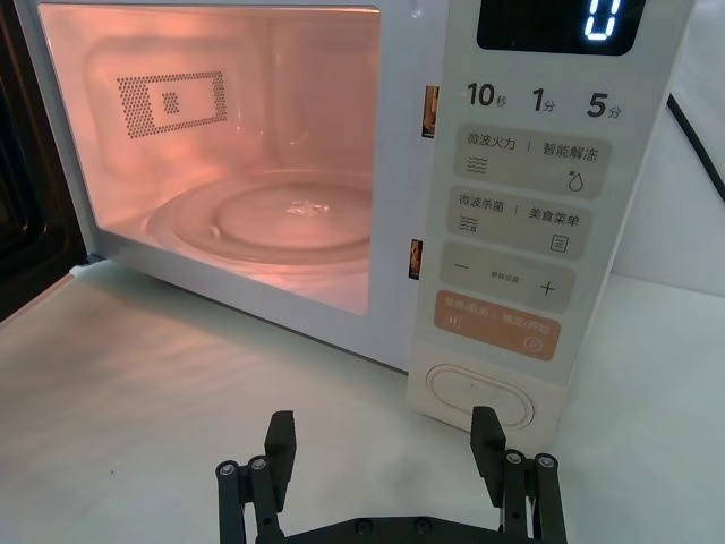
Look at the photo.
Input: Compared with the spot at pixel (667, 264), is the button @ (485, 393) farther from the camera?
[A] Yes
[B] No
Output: B
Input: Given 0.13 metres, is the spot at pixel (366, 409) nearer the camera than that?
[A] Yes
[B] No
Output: B
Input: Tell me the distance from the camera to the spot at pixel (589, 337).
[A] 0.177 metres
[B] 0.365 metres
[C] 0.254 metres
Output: B
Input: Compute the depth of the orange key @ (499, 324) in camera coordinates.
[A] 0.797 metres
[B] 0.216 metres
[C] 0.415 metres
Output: B
